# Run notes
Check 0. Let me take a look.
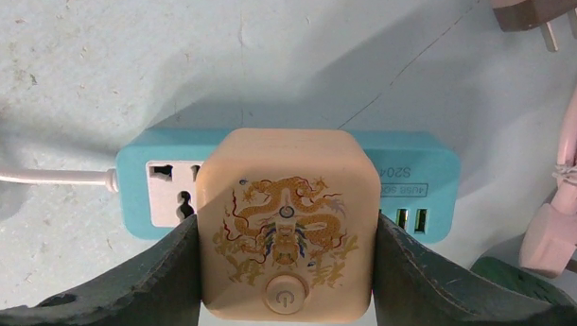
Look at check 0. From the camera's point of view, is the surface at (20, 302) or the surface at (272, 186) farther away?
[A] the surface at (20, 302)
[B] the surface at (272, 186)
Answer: A
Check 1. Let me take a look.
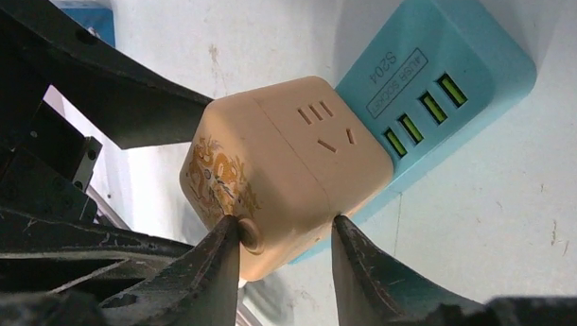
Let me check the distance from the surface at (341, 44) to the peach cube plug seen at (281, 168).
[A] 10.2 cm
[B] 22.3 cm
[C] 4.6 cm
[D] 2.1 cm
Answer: A
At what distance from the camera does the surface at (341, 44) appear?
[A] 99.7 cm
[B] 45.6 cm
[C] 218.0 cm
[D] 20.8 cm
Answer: D
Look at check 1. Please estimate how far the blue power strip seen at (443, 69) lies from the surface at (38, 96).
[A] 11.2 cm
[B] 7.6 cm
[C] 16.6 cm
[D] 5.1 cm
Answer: C
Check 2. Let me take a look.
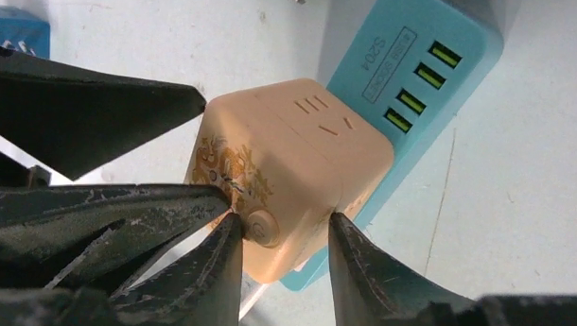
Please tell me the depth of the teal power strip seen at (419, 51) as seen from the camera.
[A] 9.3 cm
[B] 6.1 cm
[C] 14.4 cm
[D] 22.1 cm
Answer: C
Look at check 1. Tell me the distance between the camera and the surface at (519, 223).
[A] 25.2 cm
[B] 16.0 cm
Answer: B
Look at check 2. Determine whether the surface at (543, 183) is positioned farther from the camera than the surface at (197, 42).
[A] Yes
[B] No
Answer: B
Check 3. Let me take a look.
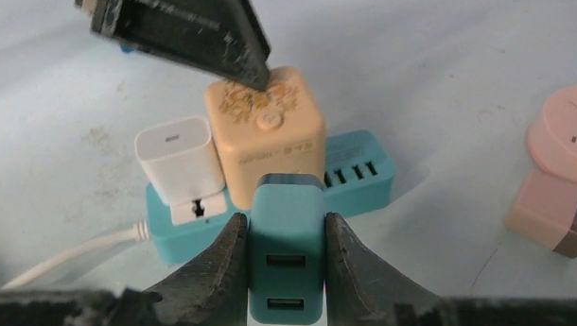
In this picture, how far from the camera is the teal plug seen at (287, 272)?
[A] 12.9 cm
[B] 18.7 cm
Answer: A
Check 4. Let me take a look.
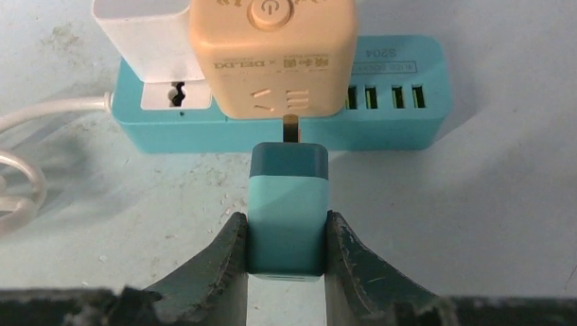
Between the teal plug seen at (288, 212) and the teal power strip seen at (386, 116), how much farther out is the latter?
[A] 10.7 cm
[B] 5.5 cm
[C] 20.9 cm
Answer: B
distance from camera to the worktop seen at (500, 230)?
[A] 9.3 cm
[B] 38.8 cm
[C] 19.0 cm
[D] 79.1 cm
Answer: C
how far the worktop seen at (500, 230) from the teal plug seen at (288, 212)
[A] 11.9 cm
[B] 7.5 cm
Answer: A
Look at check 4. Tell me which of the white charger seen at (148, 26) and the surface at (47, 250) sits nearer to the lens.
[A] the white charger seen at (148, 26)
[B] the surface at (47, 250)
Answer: A
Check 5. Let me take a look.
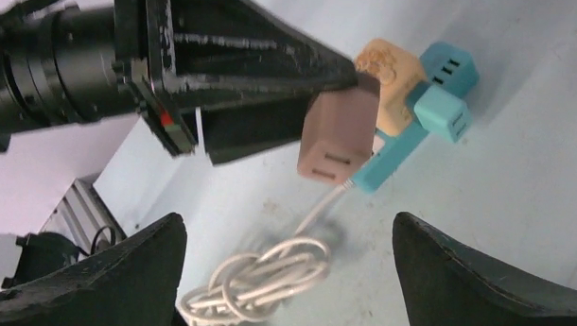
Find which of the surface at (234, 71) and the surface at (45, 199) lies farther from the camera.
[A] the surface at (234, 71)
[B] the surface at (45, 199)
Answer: B
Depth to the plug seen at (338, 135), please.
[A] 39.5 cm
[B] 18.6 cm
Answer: B
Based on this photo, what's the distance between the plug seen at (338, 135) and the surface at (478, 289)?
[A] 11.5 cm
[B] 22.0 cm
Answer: A
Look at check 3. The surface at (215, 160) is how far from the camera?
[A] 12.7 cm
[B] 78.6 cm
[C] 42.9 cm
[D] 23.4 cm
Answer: D
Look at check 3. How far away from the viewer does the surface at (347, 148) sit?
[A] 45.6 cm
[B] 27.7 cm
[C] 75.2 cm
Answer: B
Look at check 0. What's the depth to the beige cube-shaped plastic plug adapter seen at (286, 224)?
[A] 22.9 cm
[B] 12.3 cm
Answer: B
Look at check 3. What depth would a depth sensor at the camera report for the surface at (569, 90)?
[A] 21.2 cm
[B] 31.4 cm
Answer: B
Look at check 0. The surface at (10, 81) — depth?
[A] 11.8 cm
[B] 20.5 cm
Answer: B
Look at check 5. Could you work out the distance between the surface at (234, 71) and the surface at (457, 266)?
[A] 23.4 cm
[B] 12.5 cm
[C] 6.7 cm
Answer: B
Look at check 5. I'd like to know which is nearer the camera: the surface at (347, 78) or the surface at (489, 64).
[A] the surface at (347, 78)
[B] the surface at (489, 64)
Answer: A
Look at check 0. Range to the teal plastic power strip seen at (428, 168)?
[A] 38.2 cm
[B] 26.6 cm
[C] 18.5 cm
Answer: C
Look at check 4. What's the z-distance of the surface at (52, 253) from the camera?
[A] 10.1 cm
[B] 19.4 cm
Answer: B
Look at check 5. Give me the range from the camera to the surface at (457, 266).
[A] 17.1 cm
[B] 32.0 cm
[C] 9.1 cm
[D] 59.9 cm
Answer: C
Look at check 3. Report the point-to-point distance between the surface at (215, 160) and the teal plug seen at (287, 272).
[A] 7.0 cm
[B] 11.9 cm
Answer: B
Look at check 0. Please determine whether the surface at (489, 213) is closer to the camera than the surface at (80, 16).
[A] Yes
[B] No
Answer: B
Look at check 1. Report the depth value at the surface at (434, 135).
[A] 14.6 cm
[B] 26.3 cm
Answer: A
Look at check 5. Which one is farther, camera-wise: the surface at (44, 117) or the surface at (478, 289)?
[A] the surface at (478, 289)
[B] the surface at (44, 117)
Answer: B
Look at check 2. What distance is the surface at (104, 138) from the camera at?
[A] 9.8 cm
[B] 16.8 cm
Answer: B
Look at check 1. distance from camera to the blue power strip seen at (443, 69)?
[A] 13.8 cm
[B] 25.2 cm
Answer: A
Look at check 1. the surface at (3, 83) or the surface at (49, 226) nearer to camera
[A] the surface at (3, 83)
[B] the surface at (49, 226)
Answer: B
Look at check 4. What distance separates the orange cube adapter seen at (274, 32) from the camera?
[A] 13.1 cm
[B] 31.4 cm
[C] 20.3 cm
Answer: A
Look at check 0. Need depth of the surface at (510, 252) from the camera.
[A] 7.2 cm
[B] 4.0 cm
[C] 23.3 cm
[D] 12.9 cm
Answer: C
